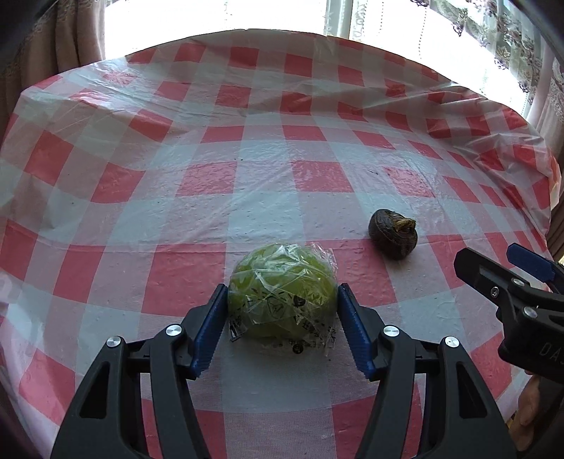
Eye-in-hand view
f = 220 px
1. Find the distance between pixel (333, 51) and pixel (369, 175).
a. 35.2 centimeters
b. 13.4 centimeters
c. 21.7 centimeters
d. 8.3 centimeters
a
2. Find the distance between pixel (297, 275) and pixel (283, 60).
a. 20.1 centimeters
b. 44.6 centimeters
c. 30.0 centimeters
b
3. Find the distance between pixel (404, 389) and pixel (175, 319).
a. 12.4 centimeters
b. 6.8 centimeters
a
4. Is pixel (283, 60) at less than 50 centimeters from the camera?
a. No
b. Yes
b
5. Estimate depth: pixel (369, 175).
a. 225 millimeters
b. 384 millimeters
a
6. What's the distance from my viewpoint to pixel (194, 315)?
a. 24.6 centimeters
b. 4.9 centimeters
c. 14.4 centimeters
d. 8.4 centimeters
d
